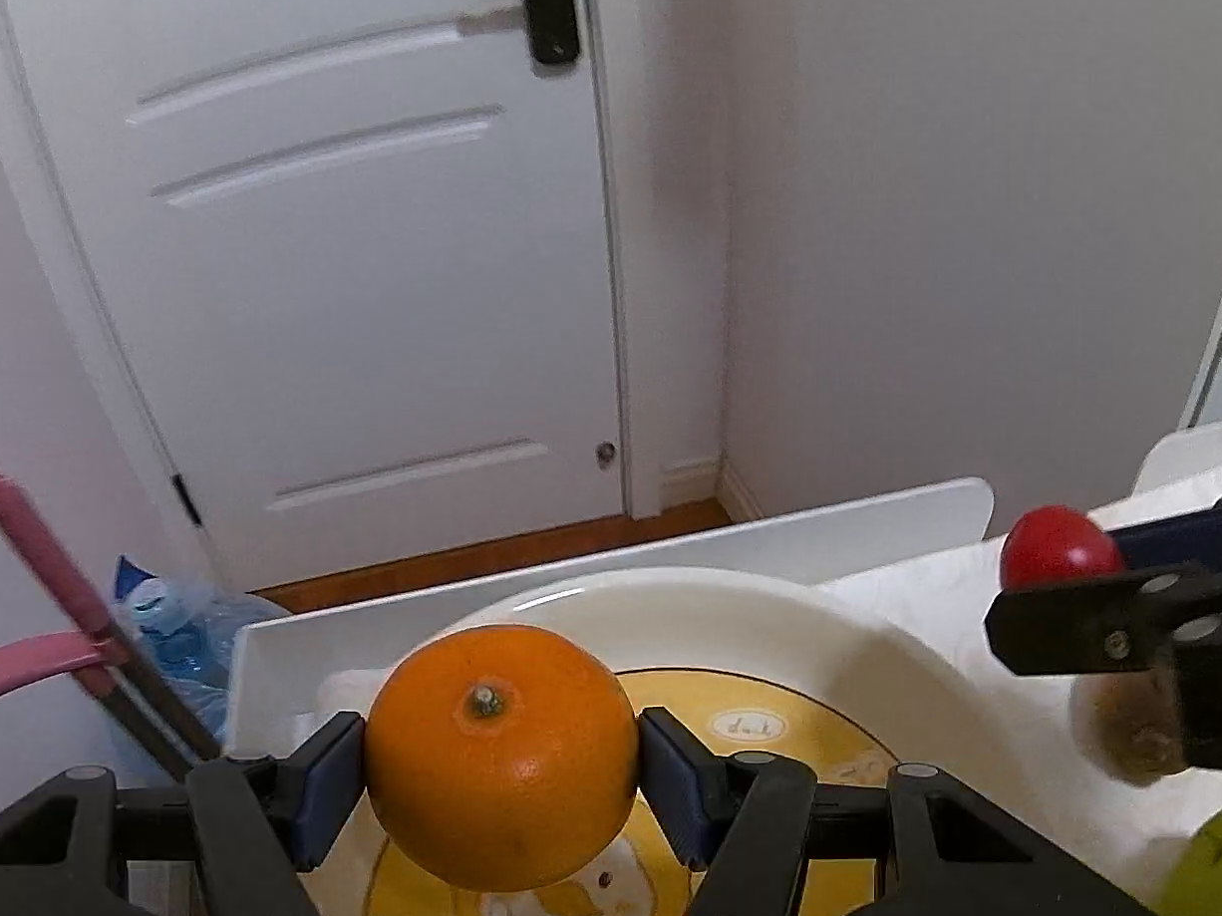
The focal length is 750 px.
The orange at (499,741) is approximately 50 millimeters in width.
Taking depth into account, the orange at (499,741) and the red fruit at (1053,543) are 121 millimeters apart.
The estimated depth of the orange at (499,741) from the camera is 123 millimeters.
